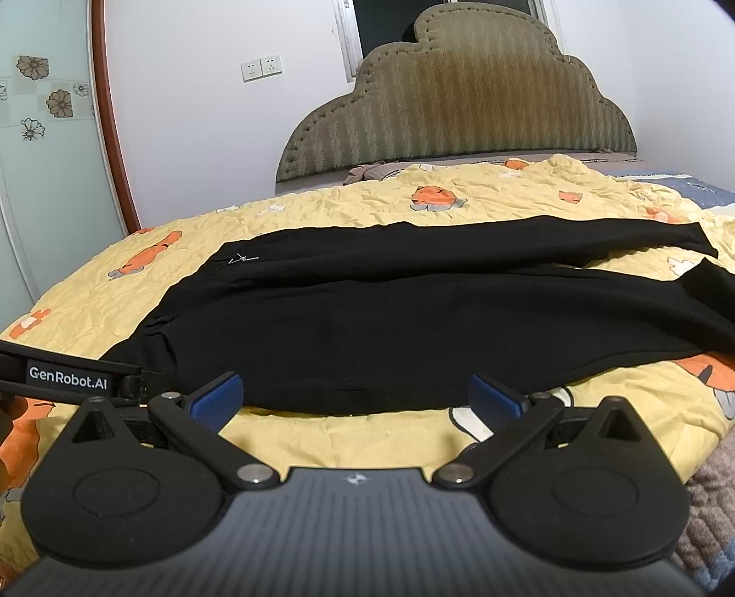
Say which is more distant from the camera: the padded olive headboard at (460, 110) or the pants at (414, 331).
padded olive headboard
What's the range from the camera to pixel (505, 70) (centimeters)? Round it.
125
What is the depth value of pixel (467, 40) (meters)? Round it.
1.18
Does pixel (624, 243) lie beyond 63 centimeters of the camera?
no
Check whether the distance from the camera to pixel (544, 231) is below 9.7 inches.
no
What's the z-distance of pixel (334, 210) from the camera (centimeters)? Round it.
61
